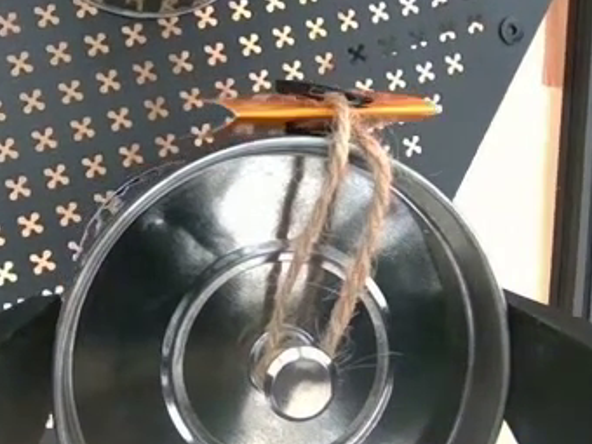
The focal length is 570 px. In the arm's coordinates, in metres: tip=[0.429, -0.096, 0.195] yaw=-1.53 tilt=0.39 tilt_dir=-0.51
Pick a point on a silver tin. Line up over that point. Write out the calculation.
Silver tin: pixel (279, 370)
Spot straight below the gripper: (275, 312)
Error right in the picture ≈ -0.006 m
Error up in the picture ≈ -0.005 m
Picture right, in the arm's axes = (cos(yaw), sin(yaw)) = (cos(-1.53), sin(-1.53)) = (0.041, -0.999)
Picture up, in the arm's axes = (-sin(yaw), cos(yaw)) = (0.999, 0.041)
Move = error right × picture right + error up × picture up = -0.006 × (0.041, -0.999) + (-0.005) × (0.999, 0.041) = (-0.005, 0.006) m
Goal = tip + move = (0.429, -0.096) + (-0.005, 0.006) = (0.424, -0.090) m
Distance to move = √((-0.005)² + 0.006²) = 0.008 m
Lined up already (within 0.02 m)? 0.008 < 0.02, so yes
